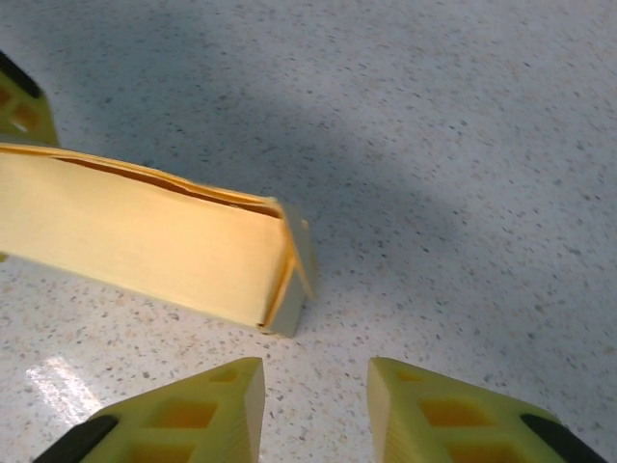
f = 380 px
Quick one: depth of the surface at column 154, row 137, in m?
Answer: 0.266 m
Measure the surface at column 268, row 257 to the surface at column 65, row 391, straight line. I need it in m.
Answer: 0.182 m
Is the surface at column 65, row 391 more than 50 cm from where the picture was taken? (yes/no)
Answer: no
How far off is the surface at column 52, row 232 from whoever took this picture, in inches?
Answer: 5.4 in
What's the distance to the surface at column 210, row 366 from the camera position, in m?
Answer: 0.222 m
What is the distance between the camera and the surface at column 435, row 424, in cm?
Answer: 7.2 cm
